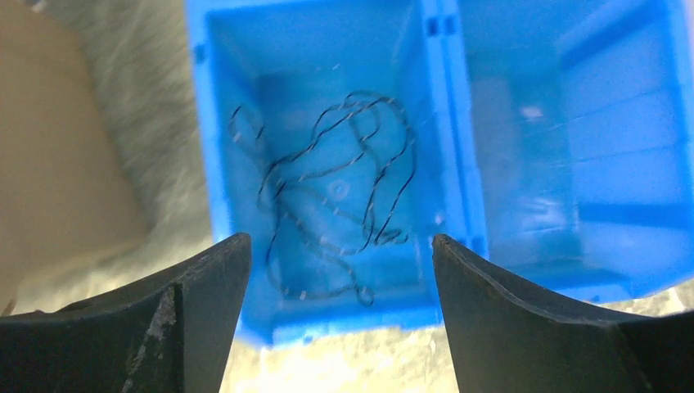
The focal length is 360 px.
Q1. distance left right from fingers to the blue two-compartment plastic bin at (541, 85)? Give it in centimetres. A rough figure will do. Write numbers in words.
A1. Right: eighteen centimetres

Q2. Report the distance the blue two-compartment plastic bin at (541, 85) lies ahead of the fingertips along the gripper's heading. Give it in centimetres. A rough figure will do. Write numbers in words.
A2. Twenty-one centimetres

